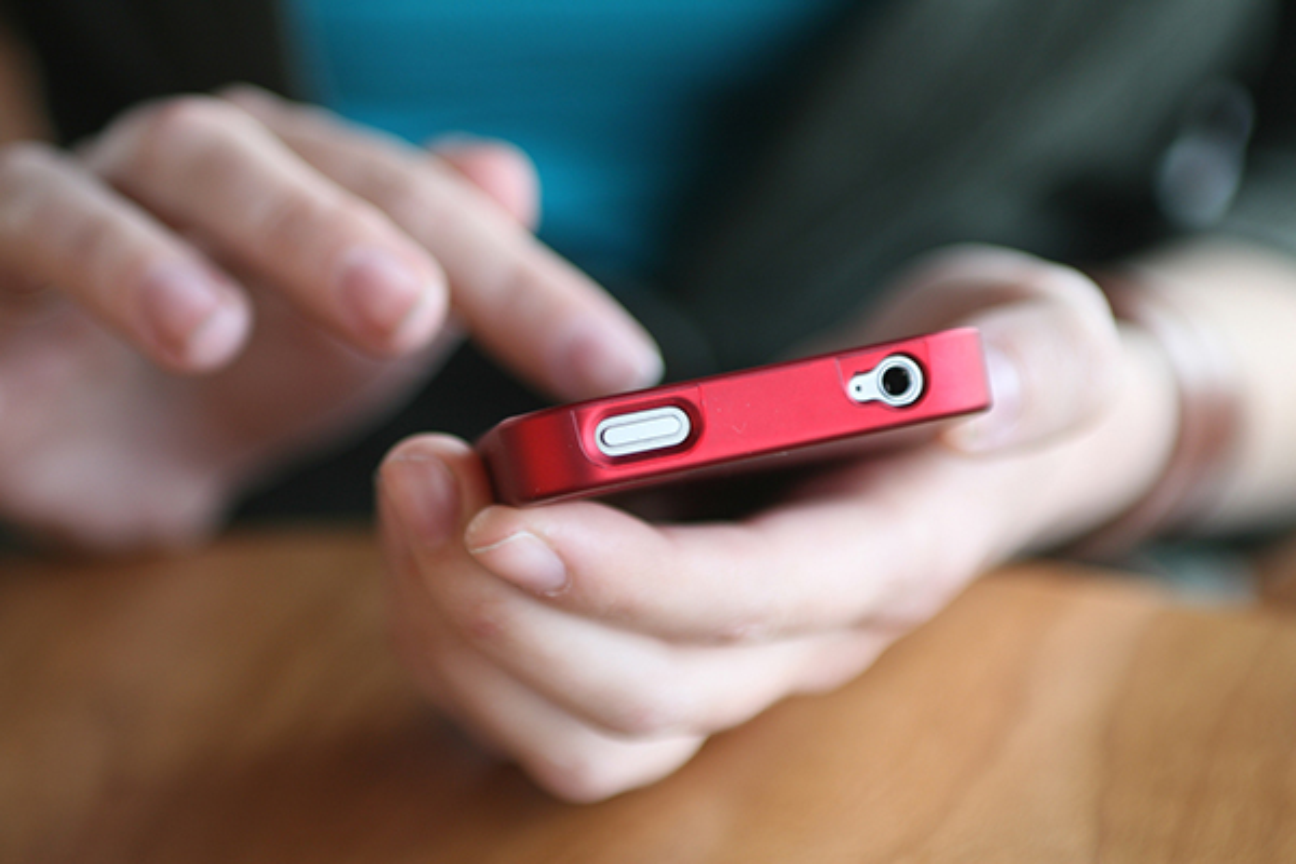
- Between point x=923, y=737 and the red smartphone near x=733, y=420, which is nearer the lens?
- The red smartphone near x=733, y=420 sits closer.
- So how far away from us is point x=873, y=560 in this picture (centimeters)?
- Roughly 19.7 cm.
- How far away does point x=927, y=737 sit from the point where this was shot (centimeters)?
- It's about 20.4 cm away.
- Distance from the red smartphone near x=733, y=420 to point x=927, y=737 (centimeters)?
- 7.2 cm
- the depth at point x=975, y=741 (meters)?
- Depth: 0.202 m.
